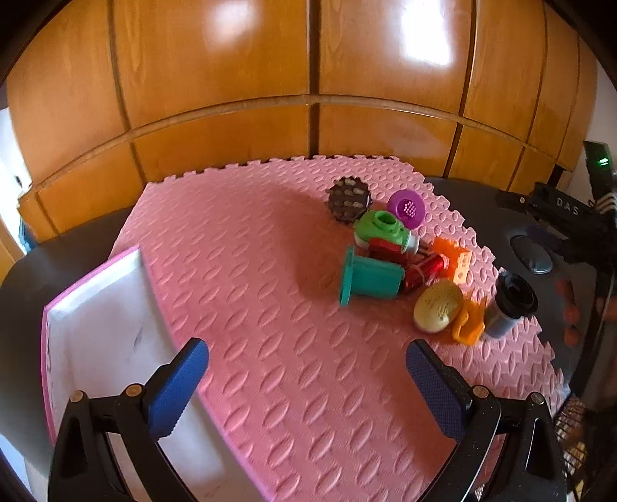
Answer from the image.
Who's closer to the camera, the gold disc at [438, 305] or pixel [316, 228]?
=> The gold disc at [438, 305]
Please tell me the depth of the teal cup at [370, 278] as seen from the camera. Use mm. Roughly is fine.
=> Approximately 224 mm
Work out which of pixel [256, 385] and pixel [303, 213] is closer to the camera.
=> Pixel [256, 385]
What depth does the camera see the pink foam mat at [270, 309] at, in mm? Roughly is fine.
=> Approximately 229 mm
